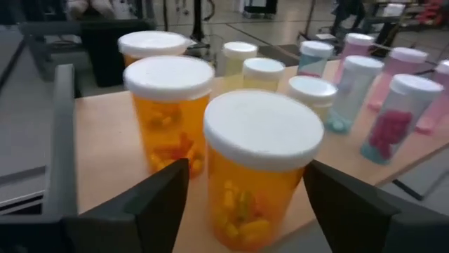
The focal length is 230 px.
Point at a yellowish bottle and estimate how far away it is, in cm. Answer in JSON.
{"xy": [264, 130], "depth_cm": 8.3}
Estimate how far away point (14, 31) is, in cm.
347.2
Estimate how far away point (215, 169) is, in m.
0.090
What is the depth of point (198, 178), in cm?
14.8
